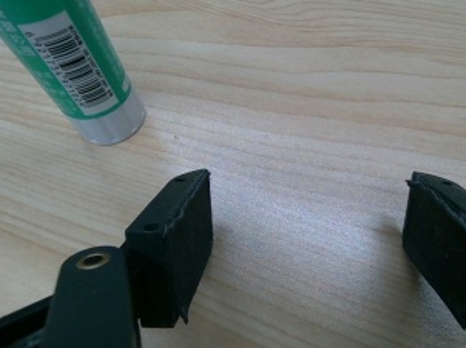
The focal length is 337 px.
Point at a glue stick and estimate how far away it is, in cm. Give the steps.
Pixel: (62, 65)
Edge pixels: (37, 80), (101, 25)
Span in the image = sqrt((101 - 37)**2 + (80 - 25)**2) = 84 px
Physical span ~ 2.4 cm
Depth = focal length * physical span / span in the image = 337 * 2.4 / 84 = 9.6 cm
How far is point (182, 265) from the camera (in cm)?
6.9
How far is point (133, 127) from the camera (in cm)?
12.3
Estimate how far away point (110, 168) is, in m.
0.12
